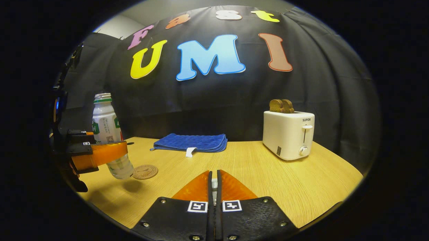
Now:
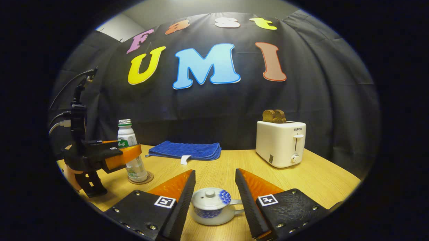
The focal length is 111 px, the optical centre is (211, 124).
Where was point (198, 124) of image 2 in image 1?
[203, 115]
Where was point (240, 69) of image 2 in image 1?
[244, 59]
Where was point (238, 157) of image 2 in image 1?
[245, 149]
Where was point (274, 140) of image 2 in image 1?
[282, 131]
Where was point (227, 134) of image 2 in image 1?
[233, 125]
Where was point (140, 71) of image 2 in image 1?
[142, 66]
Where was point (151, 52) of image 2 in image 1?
[152, 46]
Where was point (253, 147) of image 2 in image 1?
[260, 138]
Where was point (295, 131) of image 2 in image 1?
[304, 121]
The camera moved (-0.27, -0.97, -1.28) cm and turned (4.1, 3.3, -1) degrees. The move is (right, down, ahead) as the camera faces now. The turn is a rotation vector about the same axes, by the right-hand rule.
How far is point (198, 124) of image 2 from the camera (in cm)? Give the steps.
Match in image 1: (203, 115)
Lens distortion: small
Corrected for the turn = (203, 115) rotated by (-4.1, -3.3, 1) degrees = (197, 123)
Shift in x = 197 - 198 = -1 px, too small to triangulate
Estimated depth ≈ 54.6 cm
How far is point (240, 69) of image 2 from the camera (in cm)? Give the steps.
Match in image 1: (244, 59)
Lens distortion: too large to triangulate
Estimated depth ≈ 48.4 cm
